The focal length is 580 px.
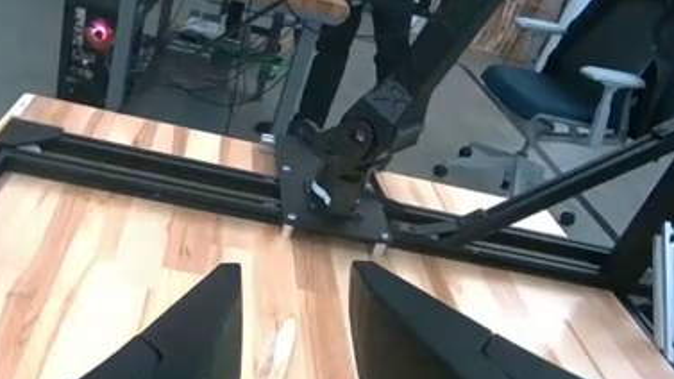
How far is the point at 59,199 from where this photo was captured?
552 millimetres

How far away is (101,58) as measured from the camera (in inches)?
86.74

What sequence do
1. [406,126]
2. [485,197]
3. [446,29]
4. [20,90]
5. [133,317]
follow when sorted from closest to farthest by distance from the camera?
[133,317] < [446,29] < [406,126] < [485,197] < [20,90]

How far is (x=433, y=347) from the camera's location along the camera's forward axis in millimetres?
74

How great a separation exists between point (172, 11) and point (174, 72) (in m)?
0.54

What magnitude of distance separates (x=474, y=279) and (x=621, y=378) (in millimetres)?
164

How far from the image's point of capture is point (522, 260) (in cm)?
72.2

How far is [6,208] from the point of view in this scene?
514 millimetres

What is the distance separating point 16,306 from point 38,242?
8.2 centimetres

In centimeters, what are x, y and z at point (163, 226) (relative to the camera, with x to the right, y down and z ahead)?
(-17.8, 3.8, 57.6)

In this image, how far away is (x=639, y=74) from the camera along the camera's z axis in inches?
98.30

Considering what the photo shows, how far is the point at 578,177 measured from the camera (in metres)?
0.67

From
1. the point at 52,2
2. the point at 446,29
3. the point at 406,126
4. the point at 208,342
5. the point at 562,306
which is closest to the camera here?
the point at 208,342

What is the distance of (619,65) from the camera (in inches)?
102.37

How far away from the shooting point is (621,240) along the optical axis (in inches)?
29.37

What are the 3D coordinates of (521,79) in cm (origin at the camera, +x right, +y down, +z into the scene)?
(82.3, -50.4, 279.1)

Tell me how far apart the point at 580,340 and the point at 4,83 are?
2.50 metres

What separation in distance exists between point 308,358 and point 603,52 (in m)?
2.60

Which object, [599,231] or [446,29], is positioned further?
[599,231]

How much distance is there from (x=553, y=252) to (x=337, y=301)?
332 mm

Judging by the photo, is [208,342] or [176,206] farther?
[176,206]

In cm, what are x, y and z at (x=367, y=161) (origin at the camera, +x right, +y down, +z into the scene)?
(2.9, -2.9, 61.7)

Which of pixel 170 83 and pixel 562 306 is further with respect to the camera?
pixel 170 83
